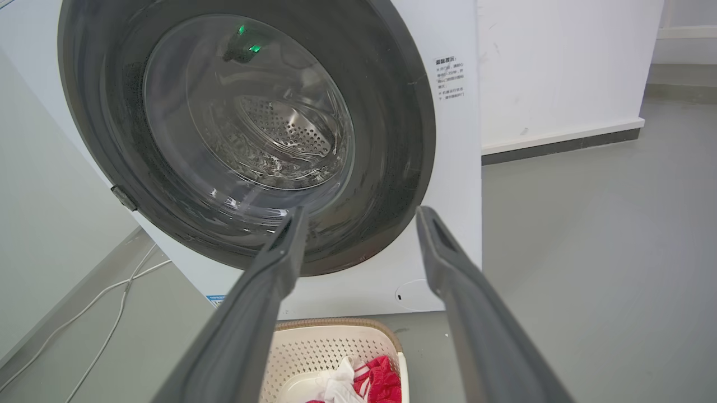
**Question:** Give a pixel on the laundry basket, and its distance along the optical axis in centimeters. Answer in JSON.
**Answer:** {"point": [331, 342], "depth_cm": 52.4}

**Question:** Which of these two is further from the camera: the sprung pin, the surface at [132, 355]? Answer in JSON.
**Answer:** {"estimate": null}

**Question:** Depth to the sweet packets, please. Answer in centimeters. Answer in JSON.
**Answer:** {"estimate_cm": null}

**Question:** When you look at this photo, can you tell me which of the two, the surface at [127, 254] or the surface at [72, 188], is positioned farther away from the camera that took it? Answer in JSON.
**Answer:** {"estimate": "surface at [127, 254]"}

